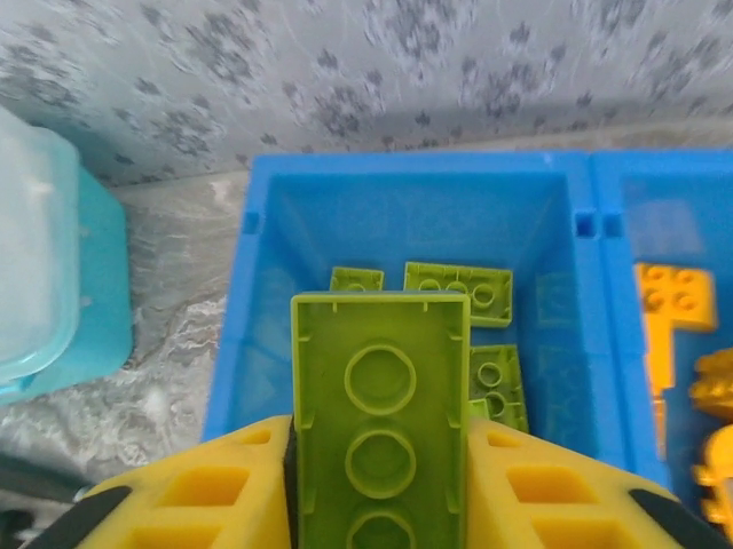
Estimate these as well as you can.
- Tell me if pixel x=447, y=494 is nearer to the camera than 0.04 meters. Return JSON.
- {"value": false}
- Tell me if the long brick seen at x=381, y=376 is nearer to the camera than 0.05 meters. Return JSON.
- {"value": false}
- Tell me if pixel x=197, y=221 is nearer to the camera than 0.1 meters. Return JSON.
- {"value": false}
